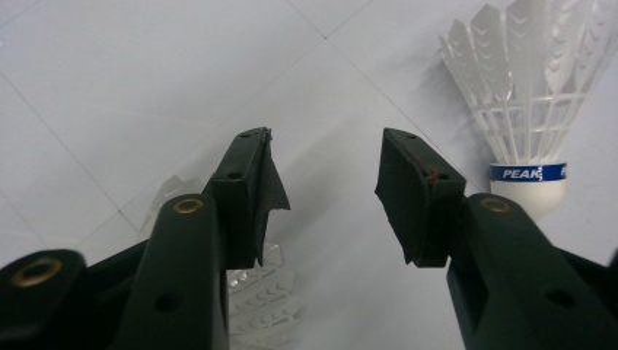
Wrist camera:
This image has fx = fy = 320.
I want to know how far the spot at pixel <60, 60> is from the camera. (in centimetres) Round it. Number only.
14
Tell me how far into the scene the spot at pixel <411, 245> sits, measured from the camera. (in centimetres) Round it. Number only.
9
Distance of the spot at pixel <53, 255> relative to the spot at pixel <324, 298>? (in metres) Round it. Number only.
0.10
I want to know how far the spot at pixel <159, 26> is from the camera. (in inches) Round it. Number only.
6
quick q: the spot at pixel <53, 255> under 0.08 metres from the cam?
yep
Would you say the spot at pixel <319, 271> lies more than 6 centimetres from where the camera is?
yep
